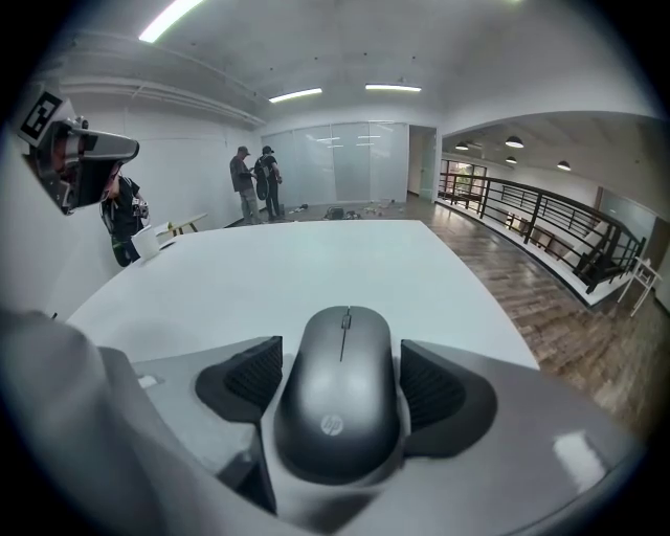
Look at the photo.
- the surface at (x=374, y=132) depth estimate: 3.4m
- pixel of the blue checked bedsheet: no blue checked bedsheet in this image
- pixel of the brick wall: not in frame
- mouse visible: yes
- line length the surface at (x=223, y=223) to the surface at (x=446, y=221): 4.7m
